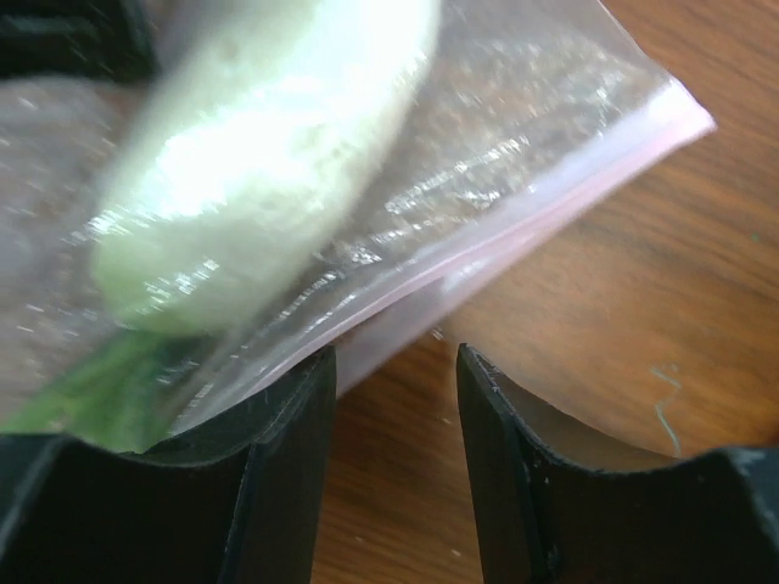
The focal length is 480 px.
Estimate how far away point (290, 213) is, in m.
0.130
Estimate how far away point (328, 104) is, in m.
0.126
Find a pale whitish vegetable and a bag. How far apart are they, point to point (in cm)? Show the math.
Pale whitish vegetable: at (252, 151), depth ~ 12.5 cm
Bag: at (336, 187), depth ~ 13.3 cm
Gap across the image ~ 2.2 cm
Depth gap = 13.3 - 12.5 = 0.8 cm
Distance = sqrt(gap across the image**2 + depth gap**2) = sqrt(2.2**2 + 0.8**2) = 2.3 cm
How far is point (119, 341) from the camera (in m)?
0.152
